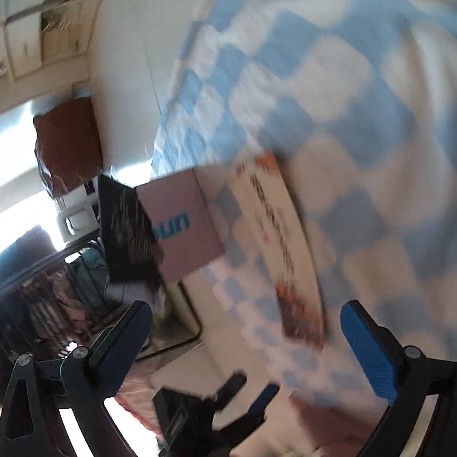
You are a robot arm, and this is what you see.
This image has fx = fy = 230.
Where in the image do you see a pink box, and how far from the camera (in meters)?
183,227, 0.34m
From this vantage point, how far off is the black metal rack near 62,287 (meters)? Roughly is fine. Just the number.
0.77
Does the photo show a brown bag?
yes
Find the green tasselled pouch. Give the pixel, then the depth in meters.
green tasselled pouch not visible
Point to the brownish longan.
brownish longan not found
